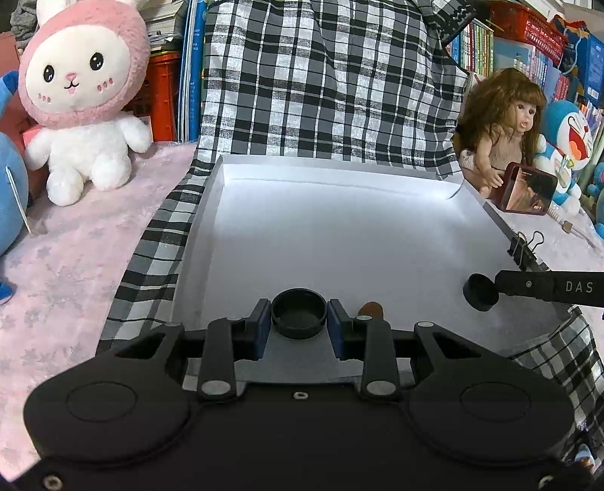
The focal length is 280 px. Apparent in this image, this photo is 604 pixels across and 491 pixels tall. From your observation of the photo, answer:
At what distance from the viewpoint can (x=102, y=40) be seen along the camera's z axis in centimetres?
17.1

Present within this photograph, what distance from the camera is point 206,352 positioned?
73mm

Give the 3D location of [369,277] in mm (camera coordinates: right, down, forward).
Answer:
(54, 31, 213)

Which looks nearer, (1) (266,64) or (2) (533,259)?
(2) (533,259)

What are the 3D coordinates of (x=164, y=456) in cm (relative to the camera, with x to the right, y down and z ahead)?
(-2.5, 4.0, 3.5)

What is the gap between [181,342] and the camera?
0.271 ft

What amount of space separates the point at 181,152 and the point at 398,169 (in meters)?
0.29

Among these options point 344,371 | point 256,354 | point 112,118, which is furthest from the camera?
point 112,118

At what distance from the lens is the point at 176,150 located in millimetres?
356

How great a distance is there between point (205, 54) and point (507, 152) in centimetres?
50.1

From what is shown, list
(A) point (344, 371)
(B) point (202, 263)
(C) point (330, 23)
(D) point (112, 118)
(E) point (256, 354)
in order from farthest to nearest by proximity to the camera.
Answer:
1. (C) point (330, 23)
2. (D) point (112, 118)
3. (B) point (202, 263)
4. (A) point (344, 371)
5. (E) point (256, 354)

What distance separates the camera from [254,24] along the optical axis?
28.3 cm

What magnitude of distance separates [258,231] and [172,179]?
14.1cm

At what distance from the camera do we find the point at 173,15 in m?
0.25

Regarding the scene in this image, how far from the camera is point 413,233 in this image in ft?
0.87

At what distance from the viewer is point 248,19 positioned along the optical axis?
0.28 metres

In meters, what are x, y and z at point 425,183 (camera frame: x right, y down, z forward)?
(0.154, -0.067, 0.319)

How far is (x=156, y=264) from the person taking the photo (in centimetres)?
19.5

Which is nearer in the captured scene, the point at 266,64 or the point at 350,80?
the point at 266,64

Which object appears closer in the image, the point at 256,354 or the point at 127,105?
the point at 256,354

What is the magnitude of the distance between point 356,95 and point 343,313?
0.34m

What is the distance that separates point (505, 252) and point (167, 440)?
322mm

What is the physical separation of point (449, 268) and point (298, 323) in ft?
0.50
